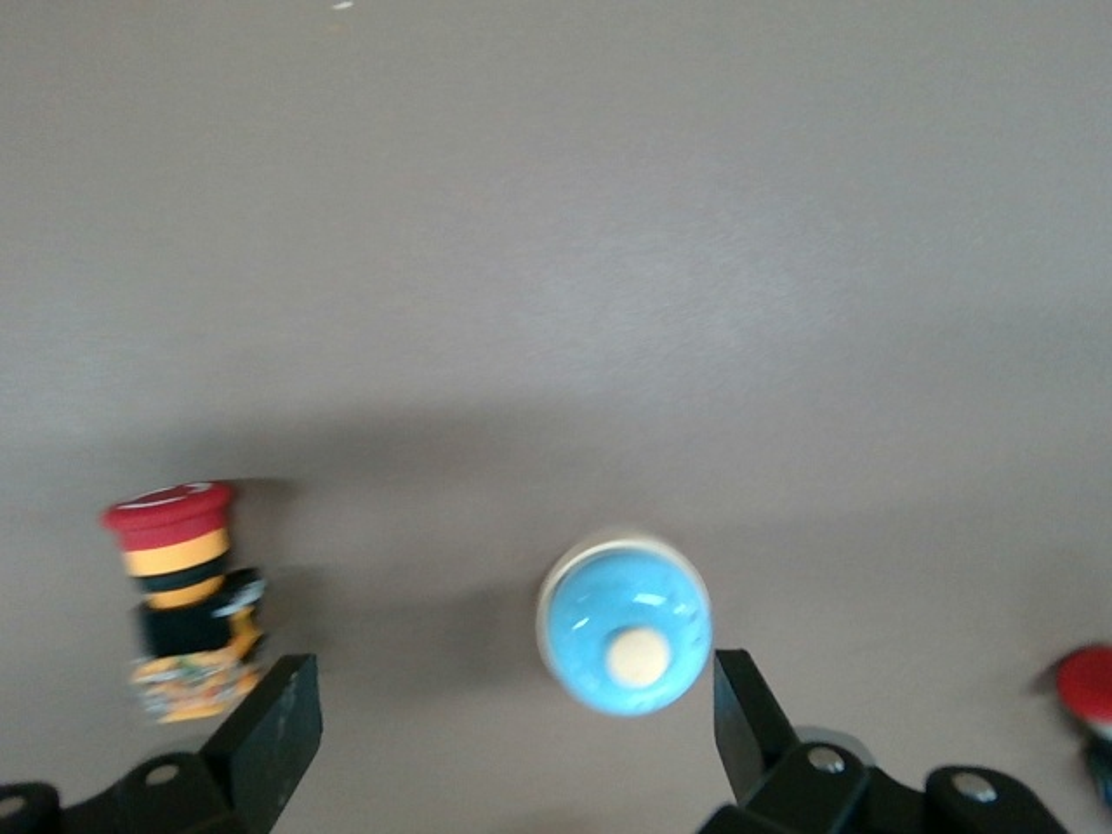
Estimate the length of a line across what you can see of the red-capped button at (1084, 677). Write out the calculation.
True span ≈ 2.9 cm
Edge pixels: (1084, 648), (1084, 720)
Span in the image = 720 - 648 = 72 px
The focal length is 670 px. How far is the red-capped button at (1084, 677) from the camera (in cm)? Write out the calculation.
Distance from the camera = focal length · true span / span in the image = 670 · 2.9 / 72 = 27.0 cm
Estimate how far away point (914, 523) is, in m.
0.266
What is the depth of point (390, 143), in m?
0.243
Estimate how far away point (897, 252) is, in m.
0.257
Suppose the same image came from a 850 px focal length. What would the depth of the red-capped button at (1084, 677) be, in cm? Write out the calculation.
Distance from the camera = focal length · true span / span in the image = 850 · 2.9 / 72 = 34.2 cm
